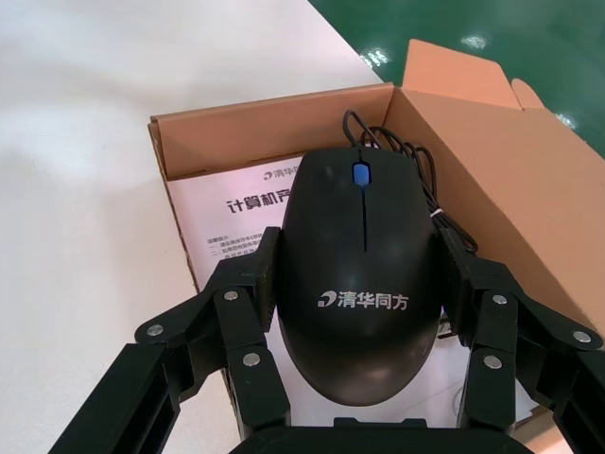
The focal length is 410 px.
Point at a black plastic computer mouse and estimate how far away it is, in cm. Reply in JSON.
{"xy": [358, 293], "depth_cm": 12.5}
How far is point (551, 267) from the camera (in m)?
0.23
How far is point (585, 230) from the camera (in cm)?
27.5
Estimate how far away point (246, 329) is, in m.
0.10
